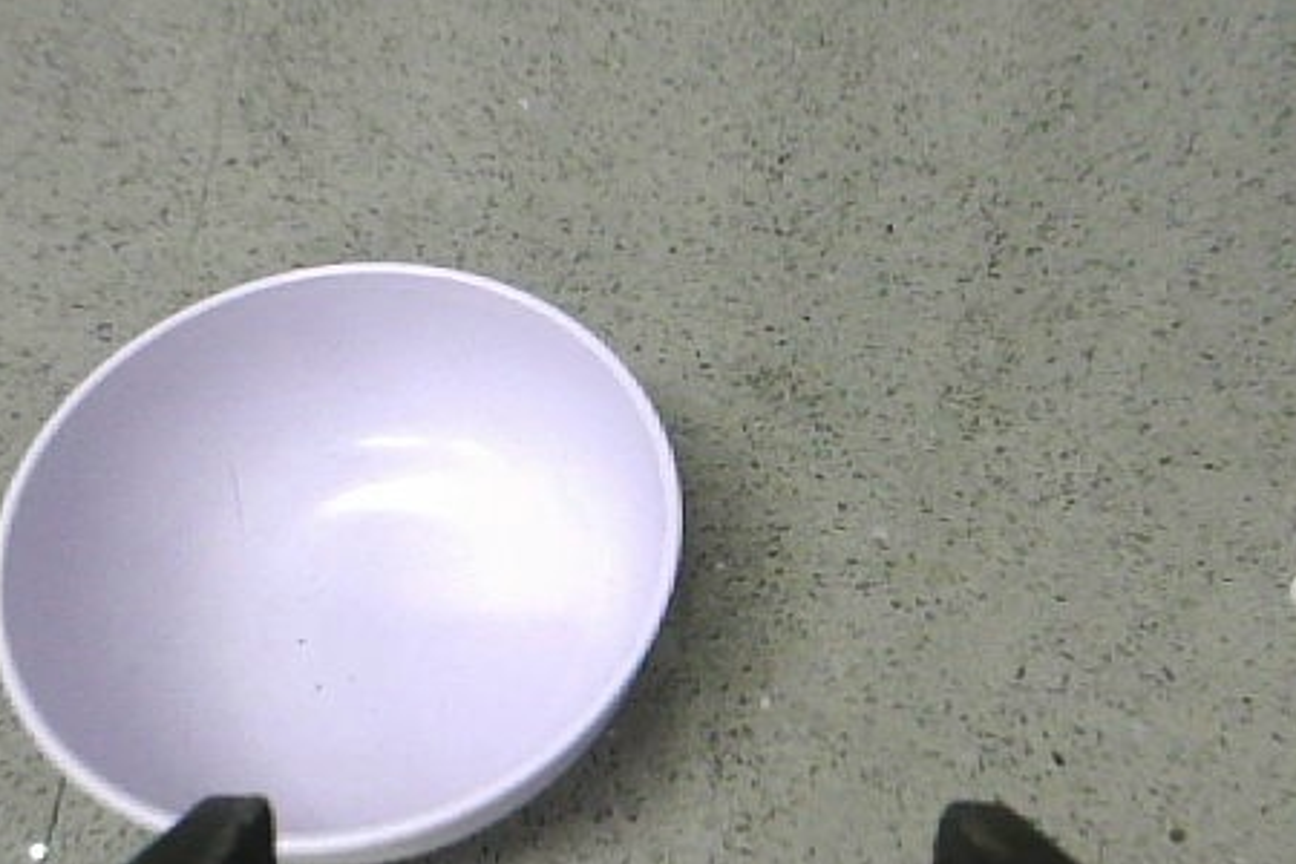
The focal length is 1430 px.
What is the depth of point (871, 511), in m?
0.34
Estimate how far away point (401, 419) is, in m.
0.33
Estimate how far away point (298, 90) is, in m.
0.43
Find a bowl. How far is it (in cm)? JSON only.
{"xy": [335, 551], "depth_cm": 32.7}
